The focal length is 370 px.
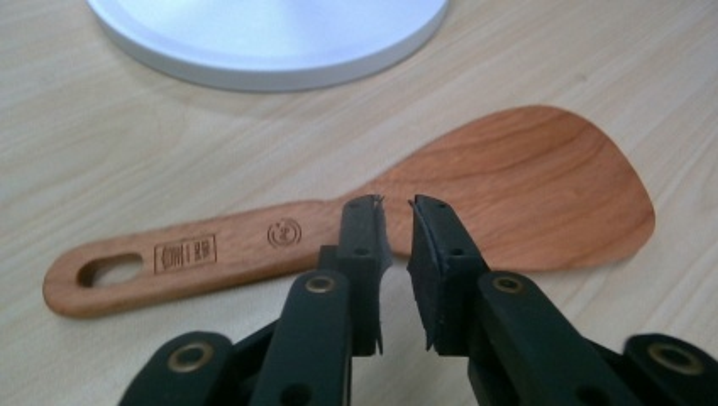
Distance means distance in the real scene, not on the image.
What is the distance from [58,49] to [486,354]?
223 millimetres

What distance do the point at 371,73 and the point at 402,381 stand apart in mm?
135

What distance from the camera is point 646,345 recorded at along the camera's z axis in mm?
56

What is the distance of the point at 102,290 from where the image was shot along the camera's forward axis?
116 millimetres

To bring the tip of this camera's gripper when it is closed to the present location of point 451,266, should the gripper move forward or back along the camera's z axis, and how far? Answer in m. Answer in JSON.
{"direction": "back", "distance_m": 0.039}

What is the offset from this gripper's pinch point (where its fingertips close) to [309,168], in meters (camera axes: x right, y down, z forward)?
(-0.030, -0.021, 0.038)

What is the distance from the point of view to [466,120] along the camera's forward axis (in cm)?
16.8

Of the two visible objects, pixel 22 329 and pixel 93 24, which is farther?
pixel 93 24

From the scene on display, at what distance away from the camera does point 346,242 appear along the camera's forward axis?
8.0cm

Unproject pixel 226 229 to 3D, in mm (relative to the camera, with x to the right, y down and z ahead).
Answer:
(-46, 9, 128)

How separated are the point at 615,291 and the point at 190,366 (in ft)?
0.466

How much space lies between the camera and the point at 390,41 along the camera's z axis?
17.5 cm

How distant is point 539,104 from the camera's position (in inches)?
6.91

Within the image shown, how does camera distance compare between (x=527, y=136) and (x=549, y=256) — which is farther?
(x=527, y=136)

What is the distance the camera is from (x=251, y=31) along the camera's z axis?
0.174 metres

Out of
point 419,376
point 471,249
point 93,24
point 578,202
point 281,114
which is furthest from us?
point 93,24

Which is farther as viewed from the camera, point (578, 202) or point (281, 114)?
point (281, 114)

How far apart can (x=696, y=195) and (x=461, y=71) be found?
0.378ft

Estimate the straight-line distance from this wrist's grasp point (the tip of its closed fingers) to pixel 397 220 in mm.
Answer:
12

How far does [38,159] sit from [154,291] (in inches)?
3.24

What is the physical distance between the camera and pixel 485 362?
0.228 feet

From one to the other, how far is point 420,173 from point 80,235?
0.421ft

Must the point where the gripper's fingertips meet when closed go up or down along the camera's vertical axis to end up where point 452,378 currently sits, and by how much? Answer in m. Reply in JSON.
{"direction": "down", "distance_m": 0.049}

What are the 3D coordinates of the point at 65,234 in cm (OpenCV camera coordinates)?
(-10.5, 1.2, 13.1)

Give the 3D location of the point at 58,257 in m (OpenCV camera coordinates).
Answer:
(-0.099, 0.018, 0.120)

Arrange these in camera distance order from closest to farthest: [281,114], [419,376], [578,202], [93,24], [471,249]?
[471,249]
[419,376]
[578,202]
[281,114]
[93,24]

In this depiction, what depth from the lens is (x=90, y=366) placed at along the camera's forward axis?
0.365 feet
